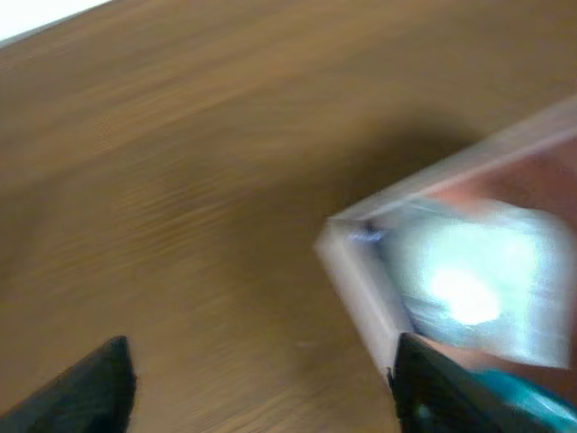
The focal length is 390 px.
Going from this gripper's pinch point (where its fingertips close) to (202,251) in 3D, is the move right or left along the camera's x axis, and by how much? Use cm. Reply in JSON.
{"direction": "left", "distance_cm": 6.3}

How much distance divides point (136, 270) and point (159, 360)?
2.85 inches

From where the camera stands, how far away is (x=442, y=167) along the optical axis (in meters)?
0.34

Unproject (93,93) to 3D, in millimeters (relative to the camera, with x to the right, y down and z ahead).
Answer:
(-179, -113, 345)

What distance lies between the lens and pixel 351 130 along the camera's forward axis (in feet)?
1.12

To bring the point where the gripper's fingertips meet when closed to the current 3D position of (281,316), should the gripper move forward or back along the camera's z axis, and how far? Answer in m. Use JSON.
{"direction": "forward", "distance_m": 0.207}

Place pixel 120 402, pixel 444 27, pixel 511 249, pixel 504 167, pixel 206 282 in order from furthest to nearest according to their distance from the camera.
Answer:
pixel 444 27 > pixel 504 167 > pixel 206 282 > pixel 511 249 > pixel 120 402

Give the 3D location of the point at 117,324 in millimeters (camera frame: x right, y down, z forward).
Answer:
(-134, 84, 297)

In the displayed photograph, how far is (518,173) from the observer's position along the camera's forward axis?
335 mm

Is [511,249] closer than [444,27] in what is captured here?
Yes

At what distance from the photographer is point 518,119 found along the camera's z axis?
0.35 m

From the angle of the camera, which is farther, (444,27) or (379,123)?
(444,27)

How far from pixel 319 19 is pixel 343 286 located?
0.25 meters

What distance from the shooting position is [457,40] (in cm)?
36.8

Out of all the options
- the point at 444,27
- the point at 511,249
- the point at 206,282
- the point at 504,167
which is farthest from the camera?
the point at 444,27

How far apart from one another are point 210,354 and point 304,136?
0.637ft

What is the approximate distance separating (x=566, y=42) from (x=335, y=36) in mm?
211

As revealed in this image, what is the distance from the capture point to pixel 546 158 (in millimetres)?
340

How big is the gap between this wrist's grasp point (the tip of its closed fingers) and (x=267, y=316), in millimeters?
211

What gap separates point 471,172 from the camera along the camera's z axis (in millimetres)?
334

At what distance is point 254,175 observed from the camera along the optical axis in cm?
33.0

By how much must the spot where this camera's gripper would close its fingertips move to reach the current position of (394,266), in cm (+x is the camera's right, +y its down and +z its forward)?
(6.3, -0.7, 11.8)

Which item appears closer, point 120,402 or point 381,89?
point 120,402

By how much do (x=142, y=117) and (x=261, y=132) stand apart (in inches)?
4.24

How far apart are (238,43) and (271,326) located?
25.5 cm

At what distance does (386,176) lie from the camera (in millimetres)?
333

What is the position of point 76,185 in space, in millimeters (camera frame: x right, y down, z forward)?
(-182, -26, 323)
